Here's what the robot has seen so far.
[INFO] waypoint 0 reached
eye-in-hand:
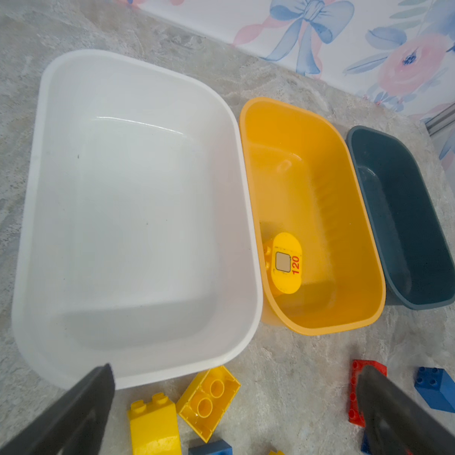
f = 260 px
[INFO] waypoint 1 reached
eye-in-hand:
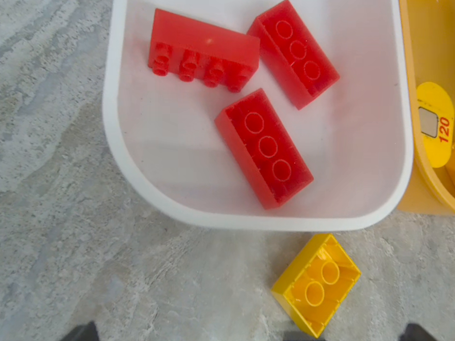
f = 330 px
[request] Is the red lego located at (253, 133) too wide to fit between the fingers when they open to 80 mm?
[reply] nope
